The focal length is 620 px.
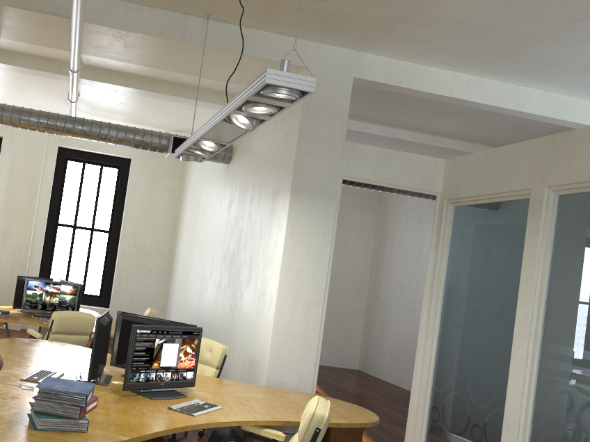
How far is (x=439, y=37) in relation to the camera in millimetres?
6690

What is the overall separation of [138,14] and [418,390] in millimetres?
5117

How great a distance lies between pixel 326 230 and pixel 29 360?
11.3ft

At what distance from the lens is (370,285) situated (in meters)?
14.8

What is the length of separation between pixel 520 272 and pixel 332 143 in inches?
89.4

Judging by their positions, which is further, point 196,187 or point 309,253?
point 196,187

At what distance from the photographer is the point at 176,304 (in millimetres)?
11858

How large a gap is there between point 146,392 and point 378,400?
6899 millimetres

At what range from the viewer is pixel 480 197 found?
689 cm

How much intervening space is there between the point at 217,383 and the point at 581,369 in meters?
2.98

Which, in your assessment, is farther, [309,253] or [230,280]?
[230,280]

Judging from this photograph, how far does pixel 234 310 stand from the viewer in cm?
810

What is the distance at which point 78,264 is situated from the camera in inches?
778

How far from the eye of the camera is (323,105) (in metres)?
7.03

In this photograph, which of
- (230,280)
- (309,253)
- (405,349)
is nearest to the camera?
(309,253)

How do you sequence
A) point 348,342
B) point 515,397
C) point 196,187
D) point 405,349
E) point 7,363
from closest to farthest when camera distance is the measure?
point 7,363 < point 515,397 < point 196,187 < point 405,349 < point 348,342

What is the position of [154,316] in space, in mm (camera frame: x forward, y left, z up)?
(9686, 2246, -1542)

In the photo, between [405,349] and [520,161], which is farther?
[405,349]

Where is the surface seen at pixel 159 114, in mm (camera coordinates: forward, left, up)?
(10915, 2414, 1929)

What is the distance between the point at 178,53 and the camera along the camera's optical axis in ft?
22.4

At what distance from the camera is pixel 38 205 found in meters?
12.2

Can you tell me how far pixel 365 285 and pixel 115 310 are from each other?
19.0 feet

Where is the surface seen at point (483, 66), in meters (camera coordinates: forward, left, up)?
(7.41, -2.02, 1.70)
